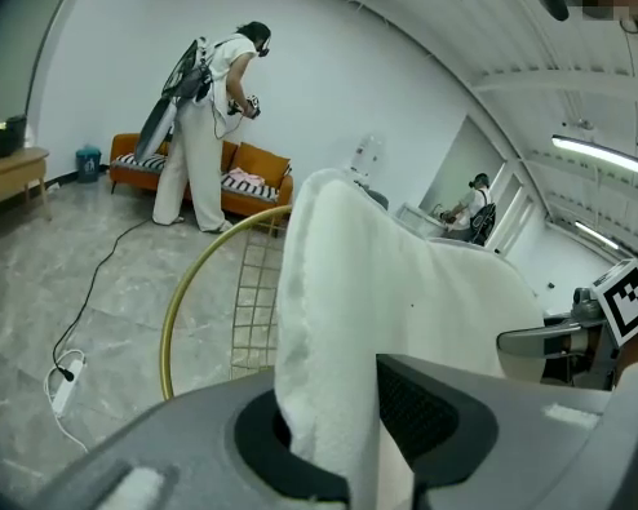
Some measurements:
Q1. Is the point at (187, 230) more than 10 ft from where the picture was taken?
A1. no

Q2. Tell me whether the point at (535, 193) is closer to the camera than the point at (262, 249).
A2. no

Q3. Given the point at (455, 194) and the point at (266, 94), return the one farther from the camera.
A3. the point at (455, 194)

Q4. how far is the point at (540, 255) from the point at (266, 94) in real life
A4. 25.0 ft

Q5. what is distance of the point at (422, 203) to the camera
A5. 9.0 ft

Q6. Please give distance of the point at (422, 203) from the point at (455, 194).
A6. 2.3 ft

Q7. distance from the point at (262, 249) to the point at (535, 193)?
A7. 19.7 ft

